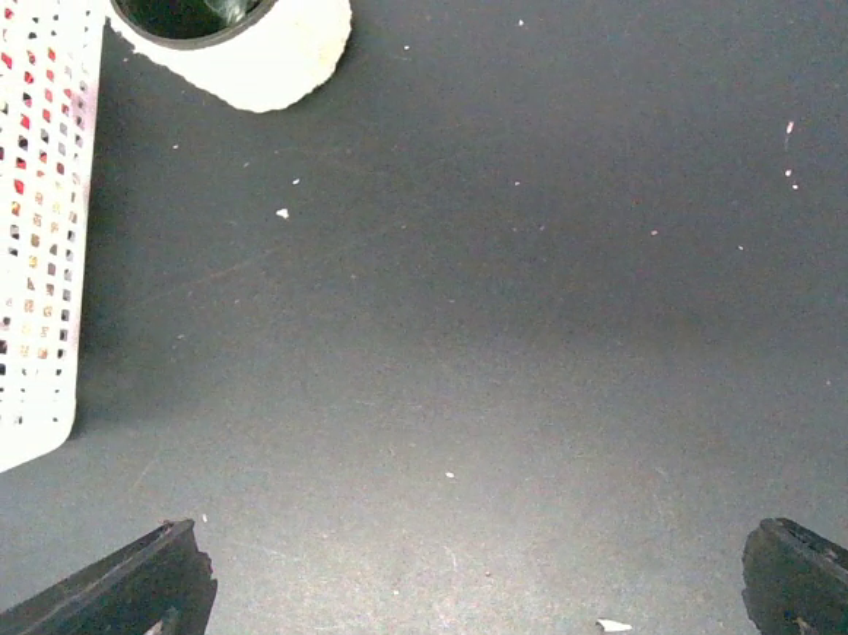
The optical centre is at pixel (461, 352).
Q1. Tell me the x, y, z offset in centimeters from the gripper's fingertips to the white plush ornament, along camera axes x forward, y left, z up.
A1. 16.3, 9.4, 16.4

